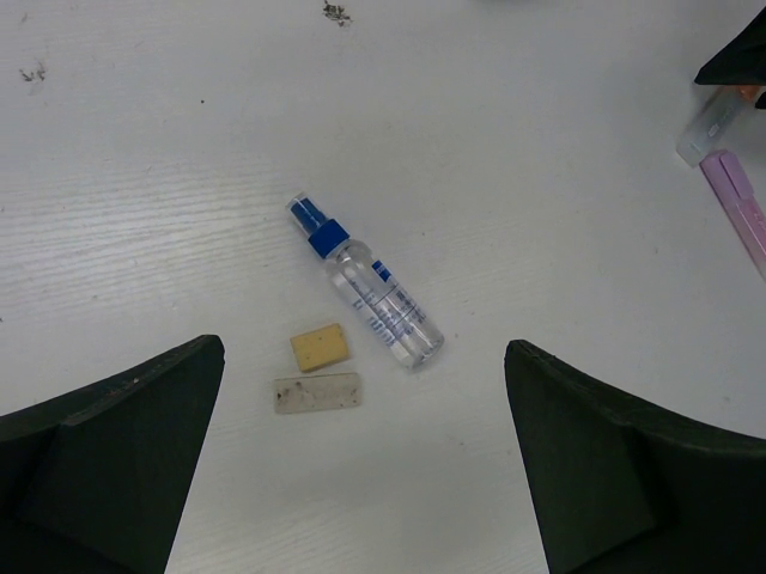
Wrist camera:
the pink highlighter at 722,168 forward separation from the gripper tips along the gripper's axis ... 0.236 m
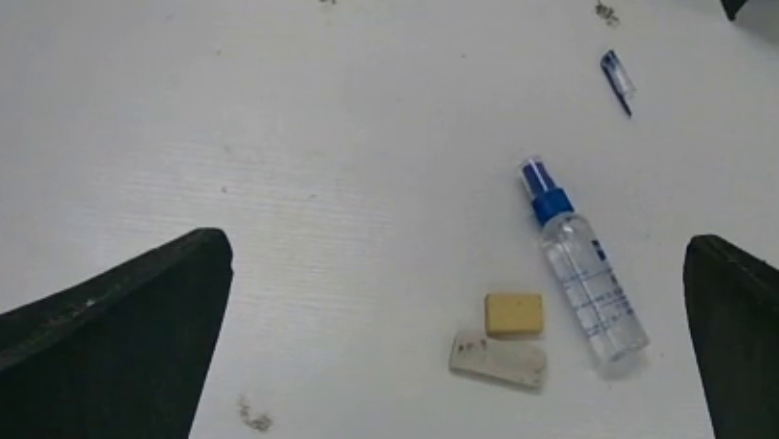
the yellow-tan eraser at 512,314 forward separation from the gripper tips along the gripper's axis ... 0.127 m
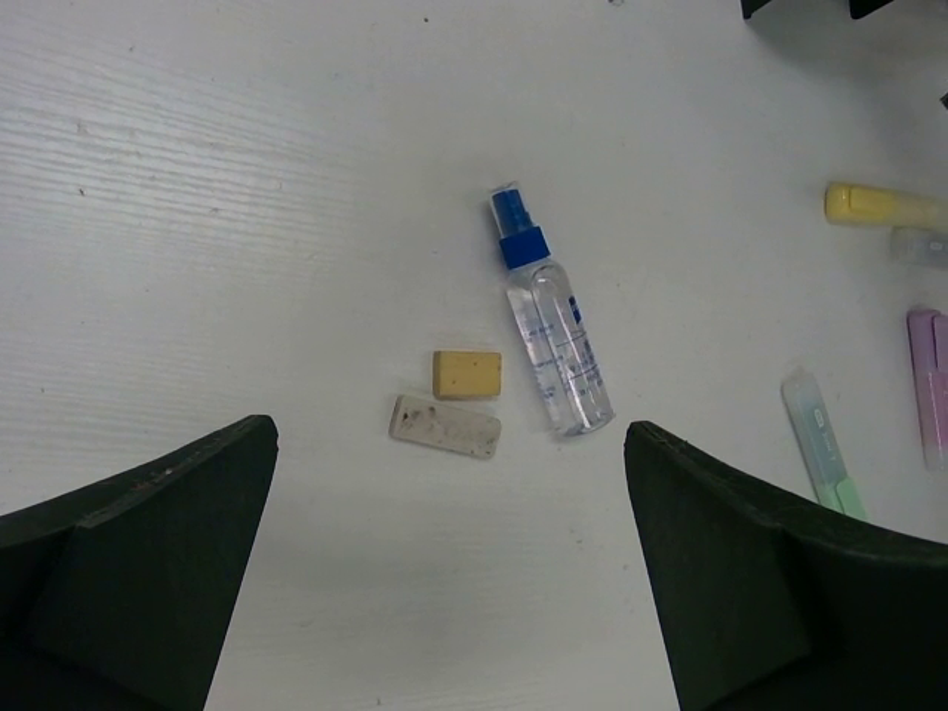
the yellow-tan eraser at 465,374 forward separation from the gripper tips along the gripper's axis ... 0.096 m
